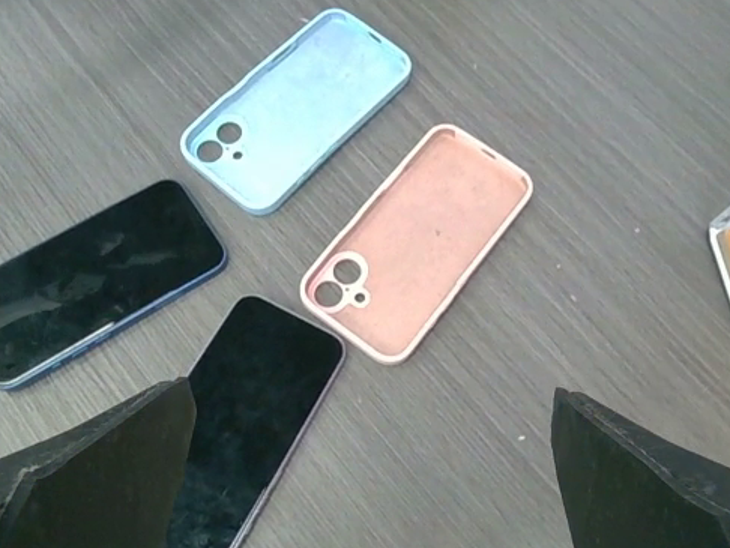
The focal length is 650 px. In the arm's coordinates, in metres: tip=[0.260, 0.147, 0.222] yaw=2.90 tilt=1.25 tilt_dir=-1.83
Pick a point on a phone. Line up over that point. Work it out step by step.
Phone: at (69, 292)
Going straight down, the gripper lands at: (356, 502)
Error right in the picture ≈ -0.165 m
Error up in the picture ≈ 0.115 m
Picture right, in the arm's axes = (cos(yaw), sin(yaw)) = (cos(2.90), sin(2.90)) = (-0.971, 0.239)
Picture up, in the arm's axes = (-sin(yaw), cos(yaw)) = (-0.239, -0.971)
Move = error right * picture right + error up * picture up = -0.165 * (-0.971, 0.239) + 0.115 * (-0.239, -0.971) = (0.133, -0.151) m
Goal = tip + move = (0.260, 0.147) + (0.133, -0.151) = (0.393, -0.004) m
Distance to move = sqrt(0.133^2 + (-0.151)^2) = 0.201 m
Lined up already (within 0.02 m)? 0.201 >= 0.02, so no
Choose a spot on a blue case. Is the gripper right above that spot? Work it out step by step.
Blue case: at (272, 129)
Going straight down, the gripper lands at: (356, 502)
Error right in the picture ≈ -0.056 m
Error up in the picture ≈ 0.229 m
Picture right, in the arm's axes = (cos(yaw), sin(yaw)) = (cos(2.90), sin(2.90)) = (-0.971, 0.239)
Picture up, in the arm's axes = (-sin(yaw), cos(yaw)) = (-0.239, -0.971)
Move = error right * picture right + error up * picture up = -0.056 * (-0.971, 0.239) + 0.229 * (-0.239, -0.971) = (0.000, -0.236) m
Goal = tip + move = (0.260, 0.147) + (0.000, -0.236) = (0.260, -0.089) m
Distance to move = sqrt(0.000^2 + (-0.236)^2) = 0.236 m
Lined up (within 0.02 m)? 0.236 >= 0.02, so no
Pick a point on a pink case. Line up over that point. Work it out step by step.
Pink case: at (427, 227)
Going straight down, the gripper lands at: (356, 502)
Error right in the picture ≈ 0.040 m
Error up in the picture ≈ 0.162 m
Picture right, in the arm's axes = (cos(yaw), sin(yaw)) = (cos(2.90), sin(2.90)) = (-0.971, 0.239)
Picture up, in the arm's axes = (-sin(yaw), cos(yaw)) = (-0.239, -0.971)
Move = error right * picture right + error up * picture up = 0.040 * (-0.971, 0.239) + 0.162 * (-0.239, -0.971) = (-0.078, -0.148) m
Goal = tip + move = (0.260, 0.147) + (-0.078, -0.148) = (0.182, -0.001) m
Distance to move = sqrt((-0.078)^2 + (-0.148)^2) = 0.167 m
Lined up already (within 0.02 m)? 0.167 >= 0.02, so no
